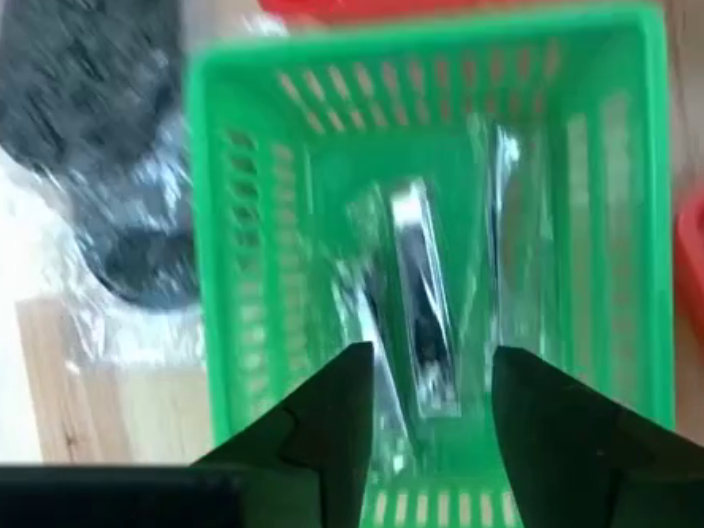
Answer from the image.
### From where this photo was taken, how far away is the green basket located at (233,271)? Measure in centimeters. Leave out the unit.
14.1

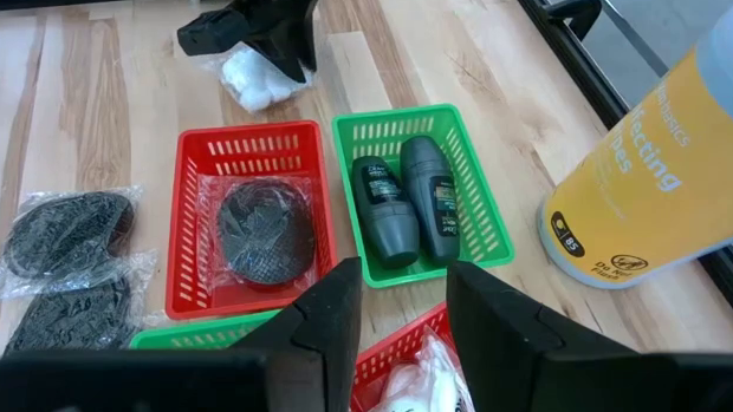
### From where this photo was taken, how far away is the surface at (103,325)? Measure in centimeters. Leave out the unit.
27.8

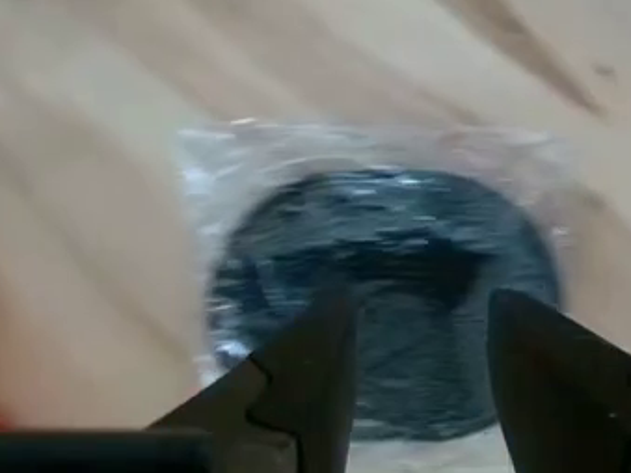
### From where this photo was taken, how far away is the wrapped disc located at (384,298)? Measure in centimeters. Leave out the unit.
16.7

